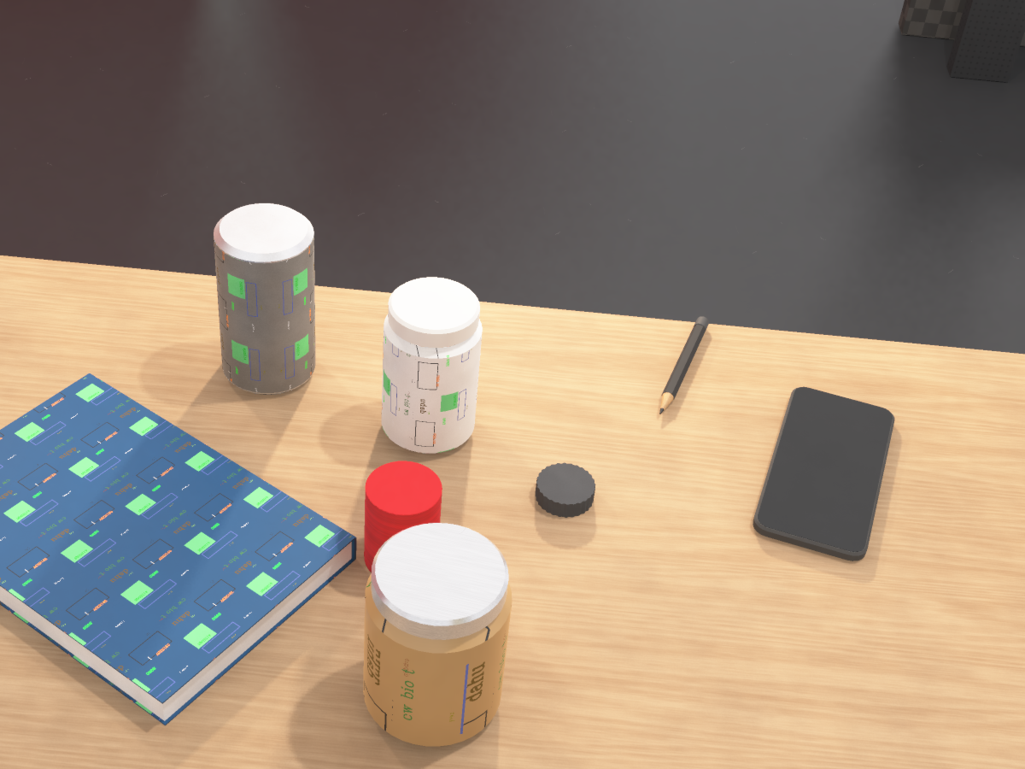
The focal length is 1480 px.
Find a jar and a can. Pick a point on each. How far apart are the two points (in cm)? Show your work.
Jar: pixel (430, 365), depth: about 94.6 cm
Can: pixel (266, 297), depth: about 97.8 cm
Offset in the image plane: about 12.0 cm
Depth offset = 97.8 - 94.6 = 3.2 cm
Distance = sqrt(offset in the image plane^2 + depth offset^2) = sqrt(12.0^2 + 3.2^2) = 12.4 cm
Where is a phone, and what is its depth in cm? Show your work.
Position in the image: (825, 474)
Edge pixels: (772, 457), (880, 488)
Size in the image = sqrt((880 - 772)^2 + (488 - 457)^2) = 112 px
Actual size: about 7.5 cm
Distance from the camera = focal length * actual size / size in the image = 1480 * 7.5 / 112 = 99.1 cm
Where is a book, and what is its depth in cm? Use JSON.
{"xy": [149, 546], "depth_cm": 89.5}
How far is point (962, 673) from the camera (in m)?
0.90
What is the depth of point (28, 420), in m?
0.97
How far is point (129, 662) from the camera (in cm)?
82.8
